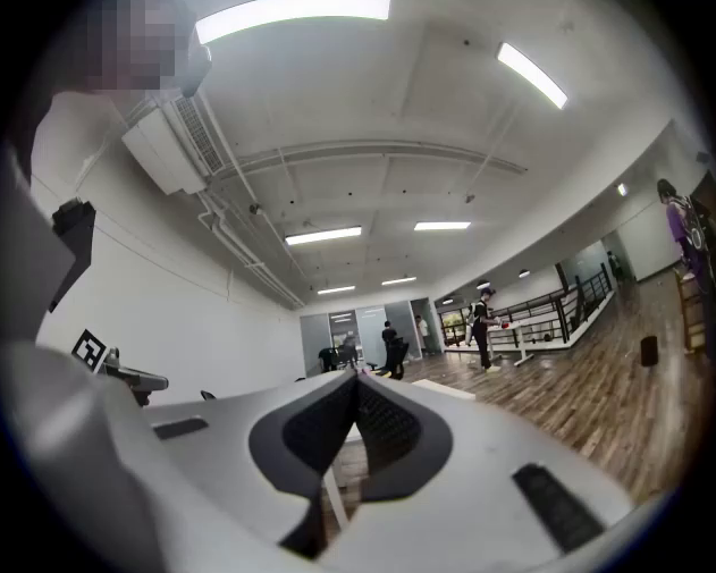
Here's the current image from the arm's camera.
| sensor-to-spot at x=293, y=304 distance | 19 feet. |
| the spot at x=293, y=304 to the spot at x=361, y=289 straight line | 8 feet. |
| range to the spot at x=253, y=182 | 7 feet. |
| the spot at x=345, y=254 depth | 17 feet. |
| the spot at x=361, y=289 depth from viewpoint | 21 feet. |
